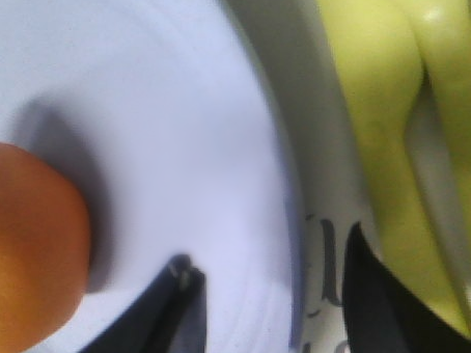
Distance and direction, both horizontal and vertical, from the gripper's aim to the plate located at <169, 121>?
left by 34 mm, up by 20 mm

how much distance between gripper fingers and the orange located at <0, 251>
90 mm

